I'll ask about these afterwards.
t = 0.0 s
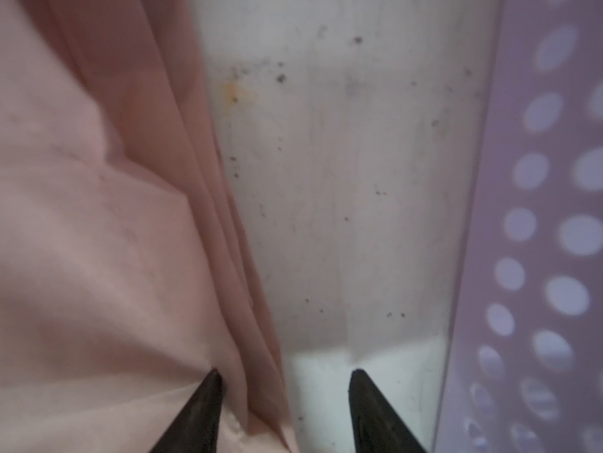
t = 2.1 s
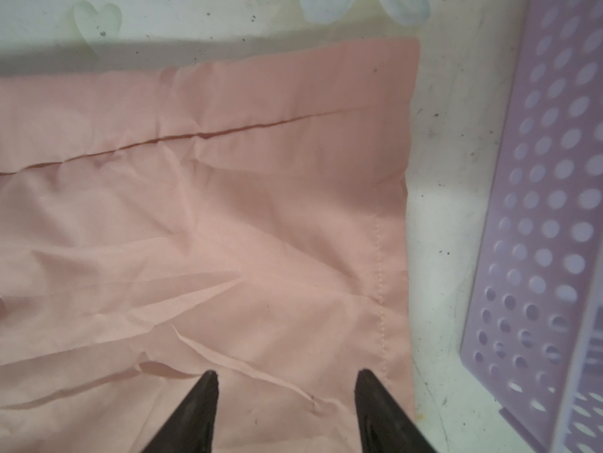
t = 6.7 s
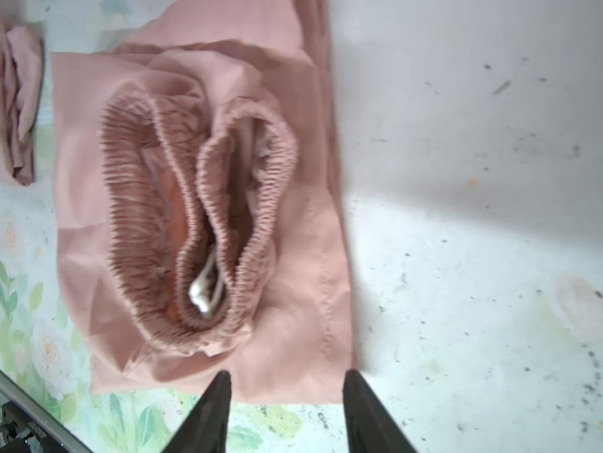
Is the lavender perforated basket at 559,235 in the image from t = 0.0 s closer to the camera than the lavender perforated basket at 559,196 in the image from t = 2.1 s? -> yep
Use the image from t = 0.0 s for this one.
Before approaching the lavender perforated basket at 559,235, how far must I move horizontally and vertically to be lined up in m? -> 0.071 meters right, then 0.059 meters up
